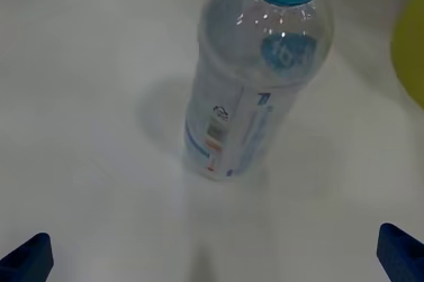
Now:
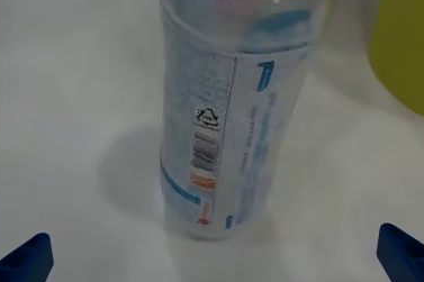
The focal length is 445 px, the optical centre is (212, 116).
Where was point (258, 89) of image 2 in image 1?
[258, 104]
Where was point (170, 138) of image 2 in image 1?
[194, 111]
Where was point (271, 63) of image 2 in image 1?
[268, 94]
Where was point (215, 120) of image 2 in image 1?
[225, 115]
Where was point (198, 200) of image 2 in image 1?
[208, 155]
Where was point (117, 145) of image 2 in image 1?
[156, 88]
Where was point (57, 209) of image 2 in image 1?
[103, 134]
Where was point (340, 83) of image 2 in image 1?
[357, 62]
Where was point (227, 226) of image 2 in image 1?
[228, 175]
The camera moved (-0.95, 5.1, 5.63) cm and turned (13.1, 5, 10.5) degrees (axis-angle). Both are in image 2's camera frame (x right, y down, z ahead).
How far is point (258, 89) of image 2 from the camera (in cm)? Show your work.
Match in image 1: (258, 104)
Lens distortion: small
Without the rotation = (258, 104) rotated by (-13.1, -5, -10.5) degrees = (226, 201)
Disparity in y = 201 - 89 = 112 px
Pixels from centre = 201 - 116 = 85 px
Depth = (focal length · move down - pixels from centre · move ahead) / disparity = (445 · 5.1 - 85 · 5.63) / 112 = (2269.5 - 478.55) / 112 = 1790.95 / 112 = 16.0 cm
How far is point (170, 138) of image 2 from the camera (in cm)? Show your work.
Match in image 1: (194, 111)
Lens distortion: small
Without the rotation = (194, 111) rotated by (-13.1, -5, -10.5) degrees = (163, 221)
Disparity in y = 221 - 138 = 83 px
Pixels from centre = 221 - 116 = 105 px
Depth = (focal length · move down - pixels from centre · move ahead) / disparity = (445 · 5.1 - 105 · 5.63) / 83 = (2269.5 - 591.15) / 83 = 1678.35 / 83 = 20.2 cm
